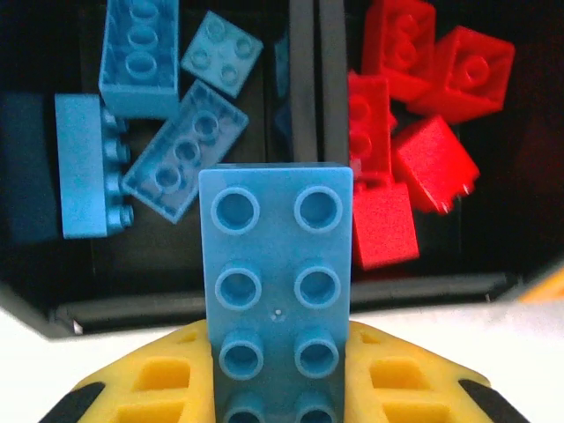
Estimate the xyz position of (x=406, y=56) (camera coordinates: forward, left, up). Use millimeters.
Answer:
(183, -69, 83)

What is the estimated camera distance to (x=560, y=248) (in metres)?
0.152

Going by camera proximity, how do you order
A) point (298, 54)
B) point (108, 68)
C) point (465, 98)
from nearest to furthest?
point (298, 54)
point (108, 68)
point (465, 98)

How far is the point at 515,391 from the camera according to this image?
0.755ft

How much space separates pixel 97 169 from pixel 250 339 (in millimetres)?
124

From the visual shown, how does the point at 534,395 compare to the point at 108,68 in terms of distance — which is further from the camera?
the point at 534,395

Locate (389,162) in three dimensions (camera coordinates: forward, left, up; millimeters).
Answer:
(168, -55, 24)

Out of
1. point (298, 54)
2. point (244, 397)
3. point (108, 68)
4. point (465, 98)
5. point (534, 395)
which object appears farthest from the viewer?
point (534, 395)

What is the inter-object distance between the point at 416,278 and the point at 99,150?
16.3 centimetres

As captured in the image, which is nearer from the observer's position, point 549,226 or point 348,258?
point 348,258

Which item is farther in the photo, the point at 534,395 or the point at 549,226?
the point at 534,395

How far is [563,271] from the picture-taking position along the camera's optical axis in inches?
6.39

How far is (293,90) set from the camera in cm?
12.4

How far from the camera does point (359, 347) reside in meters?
0.074

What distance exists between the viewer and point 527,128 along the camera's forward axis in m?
0.167

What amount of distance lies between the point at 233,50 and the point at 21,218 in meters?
0.122

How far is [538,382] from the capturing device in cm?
23.2

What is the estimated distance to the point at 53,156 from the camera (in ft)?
0.507

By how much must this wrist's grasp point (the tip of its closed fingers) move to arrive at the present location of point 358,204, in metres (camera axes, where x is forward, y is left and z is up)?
(0.080, -0.040, 0.039)

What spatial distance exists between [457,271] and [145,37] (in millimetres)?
196

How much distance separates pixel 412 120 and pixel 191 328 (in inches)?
7.14

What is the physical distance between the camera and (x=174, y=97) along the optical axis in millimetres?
151

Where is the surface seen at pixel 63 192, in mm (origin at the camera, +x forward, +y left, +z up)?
(155, 97, 9)

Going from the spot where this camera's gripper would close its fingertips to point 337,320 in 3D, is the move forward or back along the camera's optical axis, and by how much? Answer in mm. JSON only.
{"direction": "back", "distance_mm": 19}

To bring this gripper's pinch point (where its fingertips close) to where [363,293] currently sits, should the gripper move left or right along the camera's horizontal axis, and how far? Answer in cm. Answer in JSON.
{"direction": "right", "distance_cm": 4.1}

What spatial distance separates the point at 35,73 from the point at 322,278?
149 millimetres

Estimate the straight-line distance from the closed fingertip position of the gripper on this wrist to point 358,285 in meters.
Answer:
0.081
